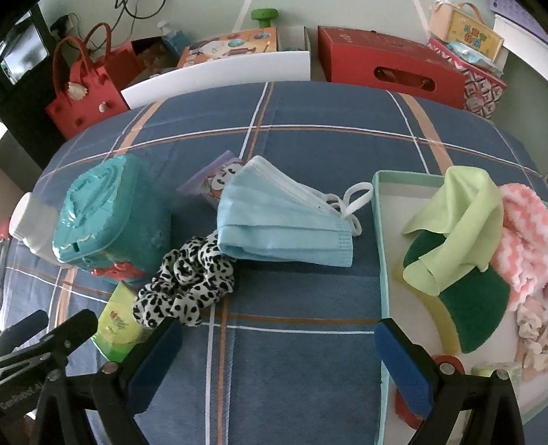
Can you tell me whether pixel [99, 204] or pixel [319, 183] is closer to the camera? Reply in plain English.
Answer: Pixel [99, 204] and pixel [319, 183] differ in depth, and the closer of them is pixel [99, 204].
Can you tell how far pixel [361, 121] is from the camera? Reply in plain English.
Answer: In camera coordinates, pixel [361, 121] has a depth of 25.5 cm.
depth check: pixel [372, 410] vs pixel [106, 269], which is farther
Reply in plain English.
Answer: Given pixel [372, 410] and pixel [106, 269], the farther one from the lens is pixel [106, 269].
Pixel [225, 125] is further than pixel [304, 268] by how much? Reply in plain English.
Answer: The camera's distance to pixel [225, 125] is greater than its distance to pixel [304, 268] by 10.4 cm.
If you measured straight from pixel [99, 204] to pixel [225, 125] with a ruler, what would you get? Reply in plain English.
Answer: The segment joining pixel [99, 204] and pixel [225, 125] has a length of 19.4 cm.
